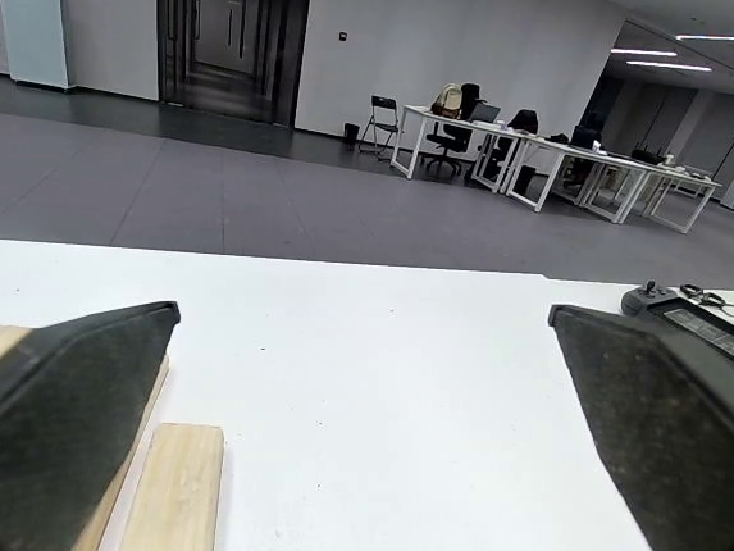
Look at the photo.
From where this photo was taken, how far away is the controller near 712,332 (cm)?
49.2 cm
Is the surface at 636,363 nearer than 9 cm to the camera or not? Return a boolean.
true
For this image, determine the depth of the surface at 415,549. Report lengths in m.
0.201 m
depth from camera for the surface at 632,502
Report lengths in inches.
2.7 in
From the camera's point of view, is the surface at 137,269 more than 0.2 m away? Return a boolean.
true
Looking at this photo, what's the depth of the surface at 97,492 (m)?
0.067 m
